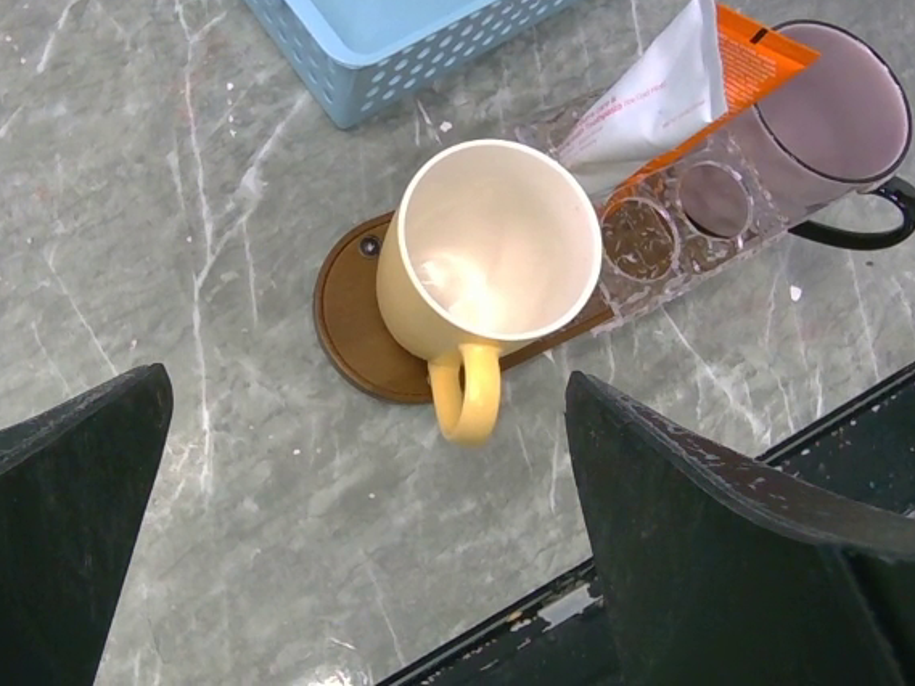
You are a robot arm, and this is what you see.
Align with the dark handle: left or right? right
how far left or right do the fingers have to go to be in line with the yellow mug right by 5.2 cm
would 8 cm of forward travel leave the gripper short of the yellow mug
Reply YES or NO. YES
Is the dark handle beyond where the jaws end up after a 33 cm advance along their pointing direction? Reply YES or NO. NO
